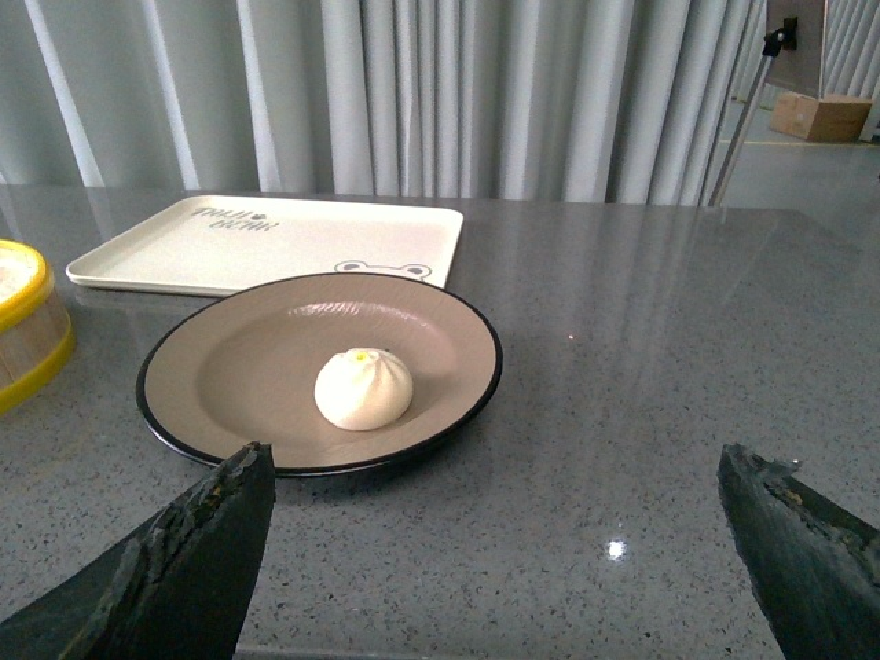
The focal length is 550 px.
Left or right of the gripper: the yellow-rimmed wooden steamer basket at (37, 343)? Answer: left
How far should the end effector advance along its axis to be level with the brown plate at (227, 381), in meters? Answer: 0.220m
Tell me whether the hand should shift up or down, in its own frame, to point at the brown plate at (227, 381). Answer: down
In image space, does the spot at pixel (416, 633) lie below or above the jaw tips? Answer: below
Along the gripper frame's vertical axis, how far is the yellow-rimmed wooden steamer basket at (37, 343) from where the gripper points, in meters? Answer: down by 0.126m
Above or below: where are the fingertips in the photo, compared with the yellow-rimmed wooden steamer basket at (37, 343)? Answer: below
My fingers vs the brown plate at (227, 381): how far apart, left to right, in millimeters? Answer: left by 149mm
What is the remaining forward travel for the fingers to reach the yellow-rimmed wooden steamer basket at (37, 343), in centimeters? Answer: 25.3cm
